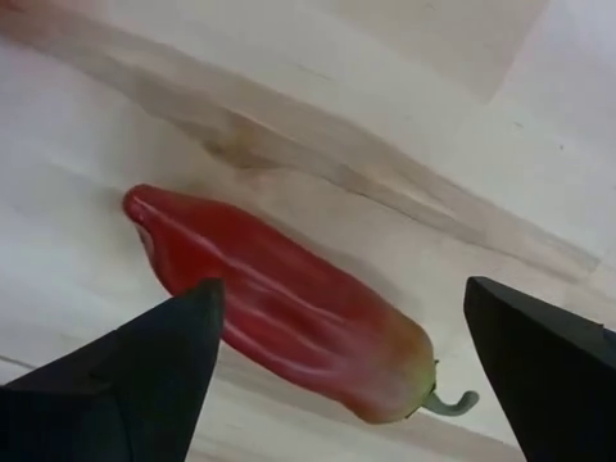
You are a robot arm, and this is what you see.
Shift needed to aim at the pepper at pixel 313,326, excluding any forward motion in inches? Number only. Positive means right and up.
=> (-0.4, -1.0)
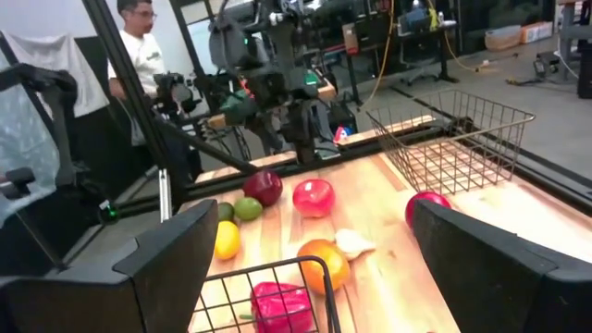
Shift needed to aim at the garlic at pixel 352,243, excluding any forward motion in inches? Number only. Use signs: + is right and up.
=> (+3.0, -8.4)
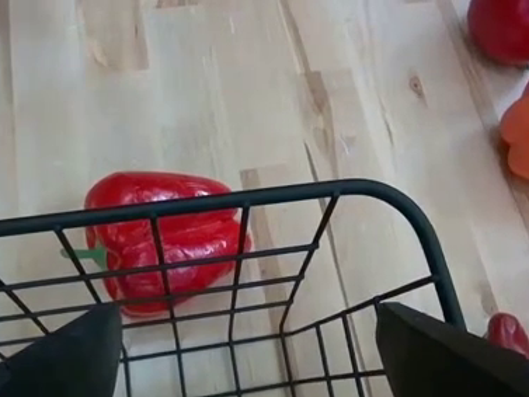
Shift needed to aim at the red fruit at pixel 521,28, excluding any forward motion in inches? Number only. Positive means right and up.
=> (+6.8, +3.3)
